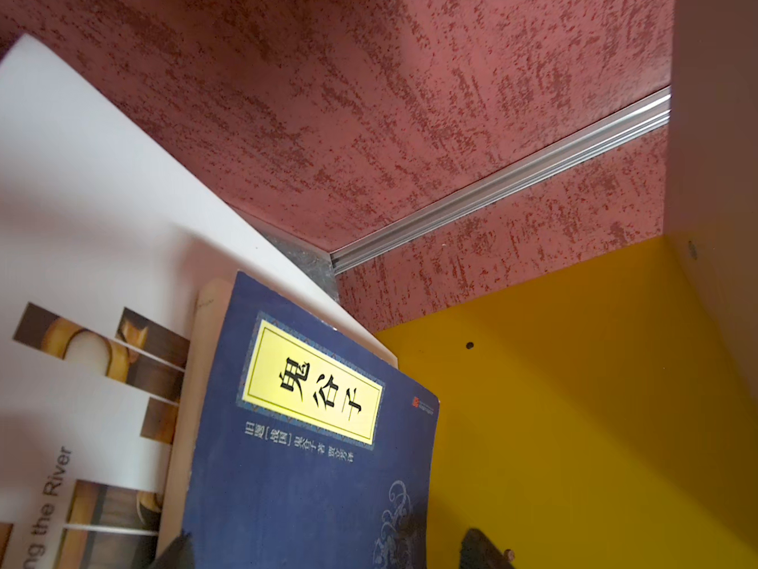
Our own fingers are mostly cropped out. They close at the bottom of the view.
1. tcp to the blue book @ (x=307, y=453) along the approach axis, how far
~2.6 in
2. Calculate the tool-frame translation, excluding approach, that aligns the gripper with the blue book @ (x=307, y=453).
Left by 0.3 in; down by 1.2 in
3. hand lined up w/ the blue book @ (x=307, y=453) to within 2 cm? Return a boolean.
False
